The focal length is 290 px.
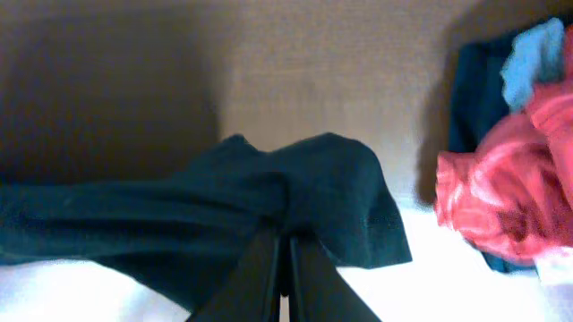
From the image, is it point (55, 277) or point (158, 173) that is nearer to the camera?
point (158, 173)

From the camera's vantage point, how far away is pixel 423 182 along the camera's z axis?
0.358m

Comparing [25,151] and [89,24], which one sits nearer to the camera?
[89,24]

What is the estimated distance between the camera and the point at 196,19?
1.195 ft

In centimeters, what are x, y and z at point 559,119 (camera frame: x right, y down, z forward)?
(22.3, -3.3, 23.3)

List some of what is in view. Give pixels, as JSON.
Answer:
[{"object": "T-shirt", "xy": [179, 215]}]

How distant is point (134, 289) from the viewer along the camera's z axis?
42.3 cm

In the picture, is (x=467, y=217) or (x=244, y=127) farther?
(x=244, y=127)

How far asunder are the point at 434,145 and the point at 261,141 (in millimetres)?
213

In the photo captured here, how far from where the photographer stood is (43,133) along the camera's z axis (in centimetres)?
40.8

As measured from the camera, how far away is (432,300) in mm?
375

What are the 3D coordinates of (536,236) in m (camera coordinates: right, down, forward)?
(0.231, 0.070, 0.262)

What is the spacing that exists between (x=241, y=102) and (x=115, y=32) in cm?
19.1

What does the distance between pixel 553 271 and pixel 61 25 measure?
65.3 centimetres

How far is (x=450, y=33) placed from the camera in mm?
334

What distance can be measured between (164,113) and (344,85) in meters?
0.236

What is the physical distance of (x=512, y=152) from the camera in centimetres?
26.7

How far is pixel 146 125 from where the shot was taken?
38.9cm
